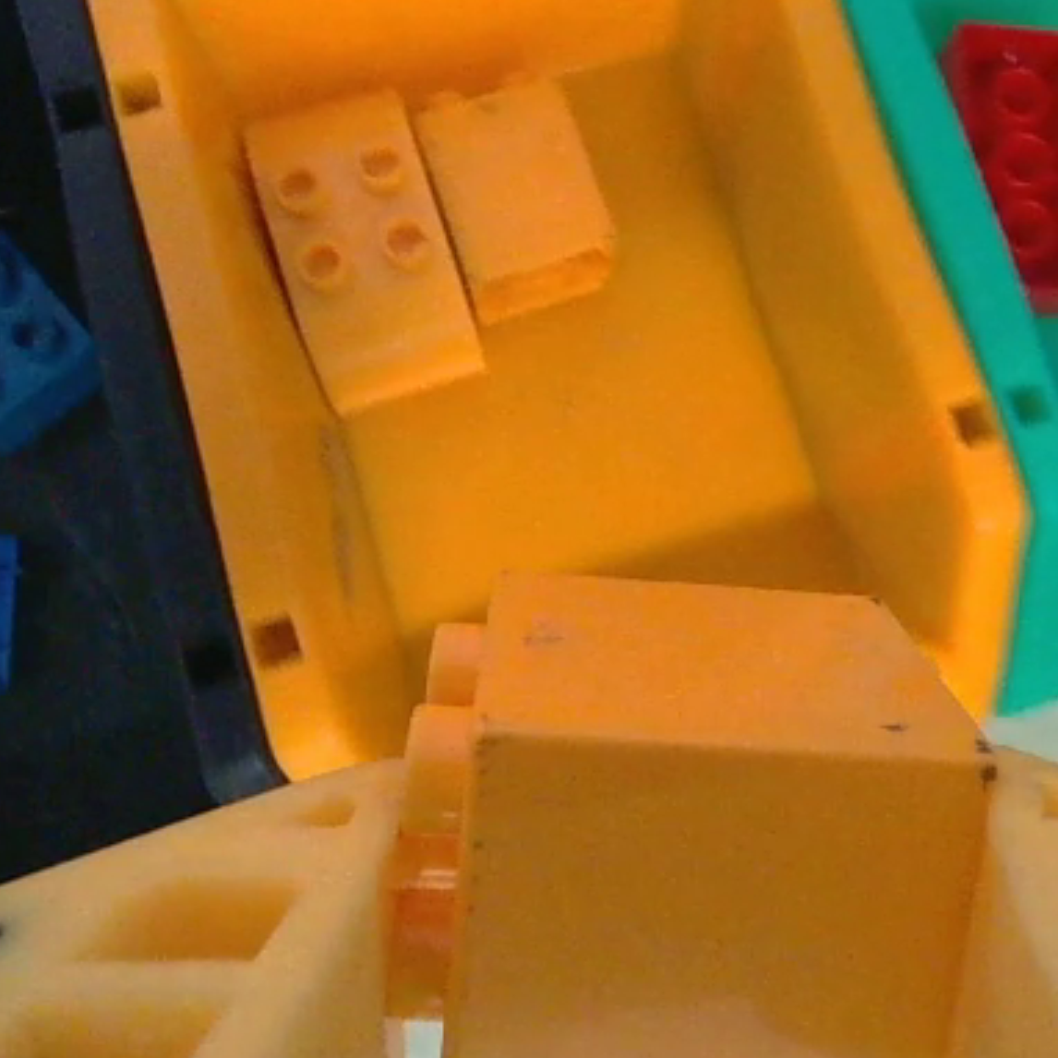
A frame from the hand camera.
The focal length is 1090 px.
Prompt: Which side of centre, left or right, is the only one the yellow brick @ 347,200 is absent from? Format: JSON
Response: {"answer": "right"}

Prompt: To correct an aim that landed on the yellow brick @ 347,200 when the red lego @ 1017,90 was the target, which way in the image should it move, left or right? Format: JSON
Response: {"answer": "right"}

